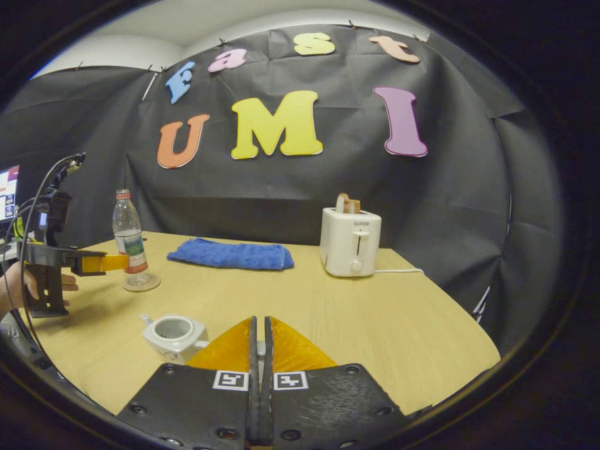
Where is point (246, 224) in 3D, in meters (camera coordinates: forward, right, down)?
(0.731, -0.199, -0.002)

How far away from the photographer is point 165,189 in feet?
2.520

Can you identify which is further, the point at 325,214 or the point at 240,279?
the point at 325,214

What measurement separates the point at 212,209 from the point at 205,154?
0.278 metres

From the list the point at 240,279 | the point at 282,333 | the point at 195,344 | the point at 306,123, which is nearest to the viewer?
the point at 282,333

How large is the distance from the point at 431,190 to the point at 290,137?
0.520 meters

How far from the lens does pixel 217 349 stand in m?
0.083

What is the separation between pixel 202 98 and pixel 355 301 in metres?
1.123

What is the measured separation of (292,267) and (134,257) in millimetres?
373

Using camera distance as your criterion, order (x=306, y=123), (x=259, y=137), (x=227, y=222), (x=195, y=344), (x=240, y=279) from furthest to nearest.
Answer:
(x=227, y=222) → (x=259, y=137) → (x=306, y=123) → (x=240, y=279) → (x=195, y=344)

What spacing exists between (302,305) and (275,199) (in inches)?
17.91

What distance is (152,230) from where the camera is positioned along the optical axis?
82.9 centimetres

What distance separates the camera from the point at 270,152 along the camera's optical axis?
676 mm

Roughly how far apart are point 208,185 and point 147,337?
2.382 ft

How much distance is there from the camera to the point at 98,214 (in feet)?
2.167

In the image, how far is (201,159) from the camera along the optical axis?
738mm

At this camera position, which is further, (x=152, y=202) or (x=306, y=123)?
(x=152, y=202)

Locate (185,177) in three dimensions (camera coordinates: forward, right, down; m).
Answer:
(0.753, -0.494, -0.246)

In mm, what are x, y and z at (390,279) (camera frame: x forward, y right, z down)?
(437, 225, 144)

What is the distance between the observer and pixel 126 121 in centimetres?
71.6

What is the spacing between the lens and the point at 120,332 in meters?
0.153

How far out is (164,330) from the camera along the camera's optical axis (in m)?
0.146

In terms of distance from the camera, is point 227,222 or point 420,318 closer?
point 420,318
